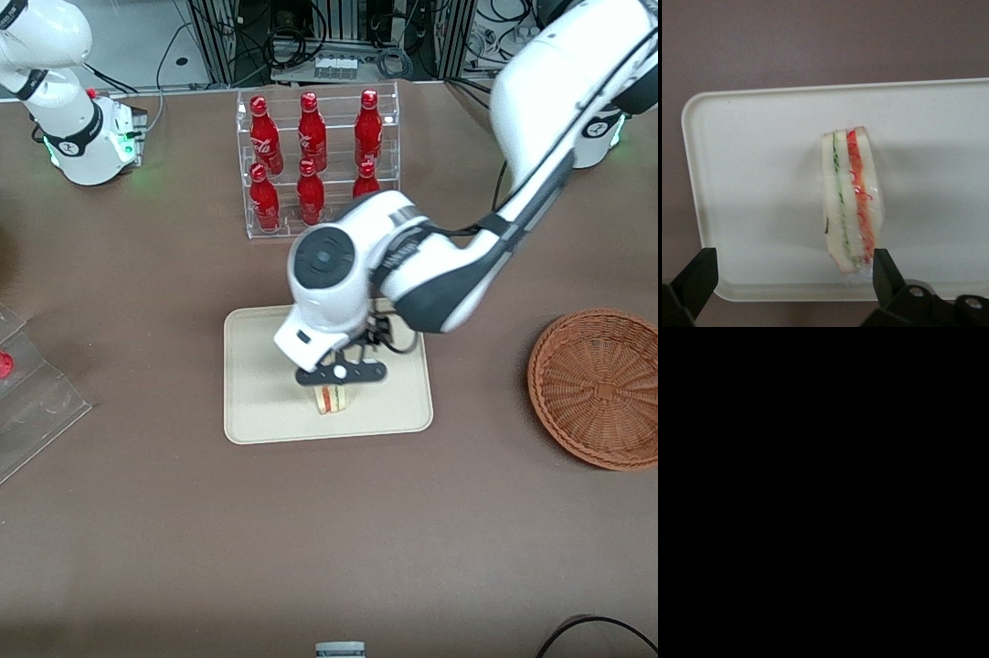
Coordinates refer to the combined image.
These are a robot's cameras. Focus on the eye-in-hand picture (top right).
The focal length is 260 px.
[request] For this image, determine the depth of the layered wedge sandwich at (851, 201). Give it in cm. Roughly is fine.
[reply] approximately 26 cm
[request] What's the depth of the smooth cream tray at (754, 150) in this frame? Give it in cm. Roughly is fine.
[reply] approximately 31 cm
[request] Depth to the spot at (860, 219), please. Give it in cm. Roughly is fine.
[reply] approximately 26 cm
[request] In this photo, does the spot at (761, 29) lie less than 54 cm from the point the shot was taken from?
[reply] yes
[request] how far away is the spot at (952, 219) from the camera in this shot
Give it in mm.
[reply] approximately 317 mm
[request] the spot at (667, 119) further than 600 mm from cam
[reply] no
